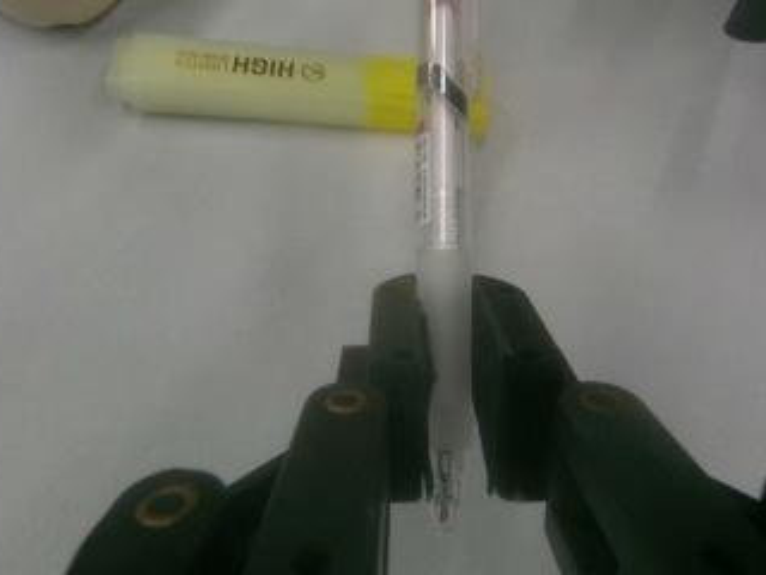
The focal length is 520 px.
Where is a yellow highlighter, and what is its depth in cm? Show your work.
Location: (173, 75)
Endpoints: (259, 118), (265, 47)
Apparent span = sqrt((265 - 259)^2 + (118 - 47)^2) = 71 px
Real span: about 2.3 cm
Depth = focal length * real span / apparent span = 520 * 2.3 / 71 = 16.8 cm
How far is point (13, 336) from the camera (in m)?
0.143
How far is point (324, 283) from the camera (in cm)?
15.7
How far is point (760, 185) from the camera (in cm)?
18.7
